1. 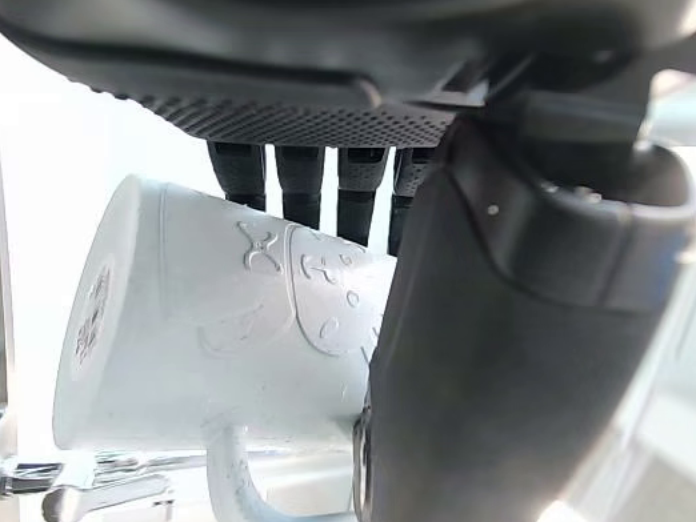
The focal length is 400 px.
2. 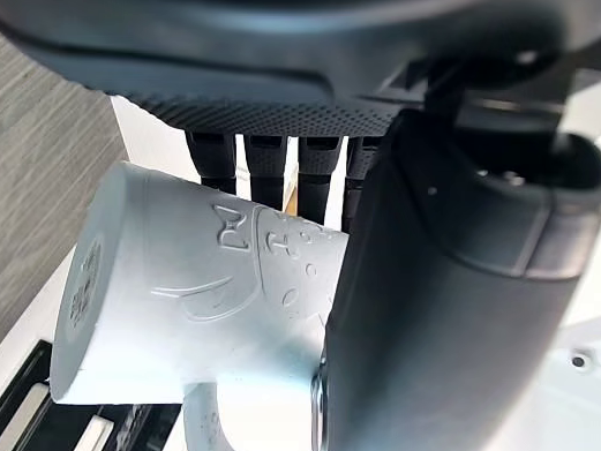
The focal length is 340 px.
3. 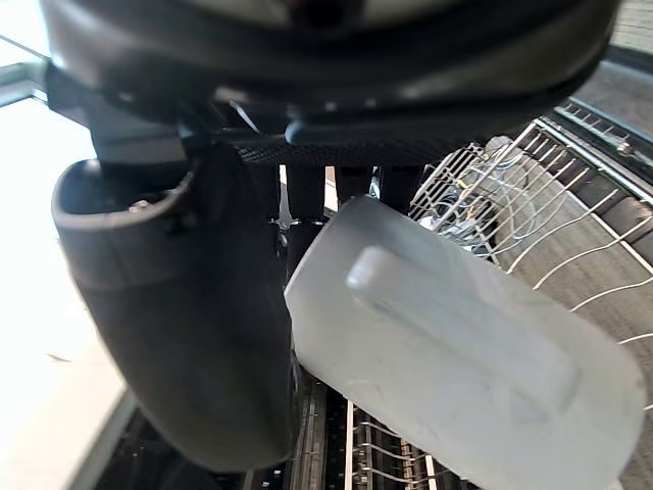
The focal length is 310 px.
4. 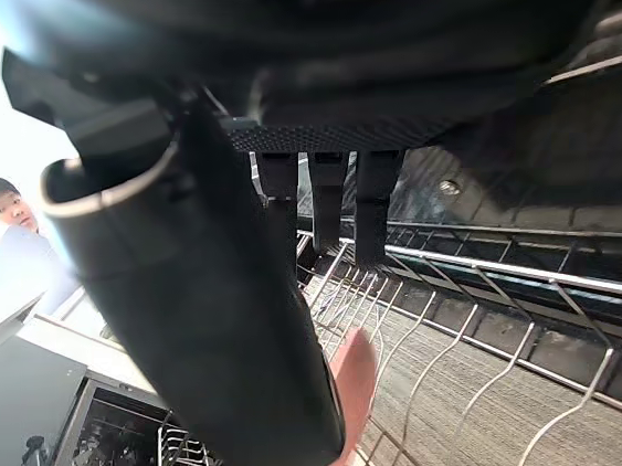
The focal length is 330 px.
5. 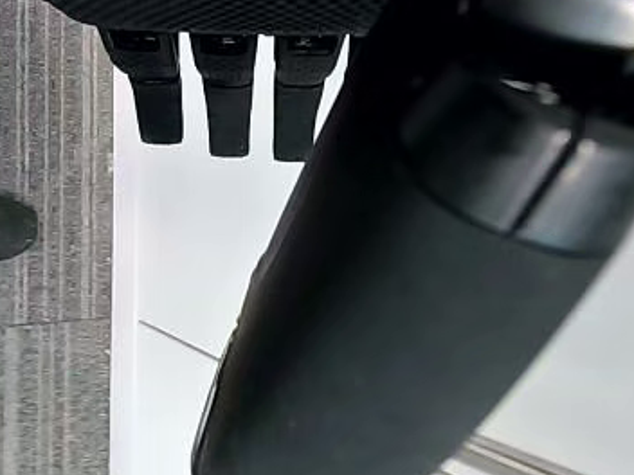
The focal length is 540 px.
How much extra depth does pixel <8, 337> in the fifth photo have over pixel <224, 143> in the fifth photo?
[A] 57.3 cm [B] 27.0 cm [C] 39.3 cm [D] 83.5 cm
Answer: C
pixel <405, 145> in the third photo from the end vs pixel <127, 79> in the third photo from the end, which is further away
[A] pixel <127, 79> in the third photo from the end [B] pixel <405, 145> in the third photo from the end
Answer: B
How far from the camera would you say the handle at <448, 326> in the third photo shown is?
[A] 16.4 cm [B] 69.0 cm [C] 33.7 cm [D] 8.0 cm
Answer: D
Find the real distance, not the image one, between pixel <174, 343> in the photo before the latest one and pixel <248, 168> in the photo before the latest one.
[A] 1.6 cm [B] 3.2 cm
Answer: B
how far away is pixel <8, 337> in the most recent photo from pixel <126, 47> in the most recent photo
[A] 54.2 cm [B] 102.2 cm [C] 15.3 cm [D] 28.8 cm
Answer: A
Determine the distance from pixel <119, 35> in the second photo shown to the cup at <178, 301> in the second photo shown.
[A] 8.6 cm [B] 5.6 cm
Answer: B
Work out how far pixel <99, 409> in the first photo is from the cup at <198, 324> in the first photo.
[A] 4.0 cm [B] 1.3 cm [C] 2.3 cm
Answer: C
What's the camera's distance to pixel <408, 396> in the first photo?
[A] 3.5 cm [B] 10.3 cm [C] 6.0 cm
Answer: C
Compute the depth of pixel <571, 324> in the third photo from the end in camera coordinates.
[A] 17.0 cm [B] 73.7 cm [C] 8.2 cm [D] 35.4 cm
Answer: C
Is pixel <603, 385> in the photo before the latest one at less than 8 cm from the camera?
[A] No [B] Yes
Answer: A
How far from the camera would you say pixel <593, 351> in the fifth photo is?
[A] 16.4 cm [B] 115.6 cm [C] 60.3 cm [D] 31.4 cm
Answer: A
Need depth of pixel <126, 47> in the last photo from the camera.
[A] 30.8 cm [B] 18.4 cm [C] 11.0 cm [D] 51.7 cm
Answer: C
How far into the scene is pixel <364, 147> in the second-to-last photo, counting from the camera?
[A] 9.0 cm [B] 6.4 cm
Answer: A
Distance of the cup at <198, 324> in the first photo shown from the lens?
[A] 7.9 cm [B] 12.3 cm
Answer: A
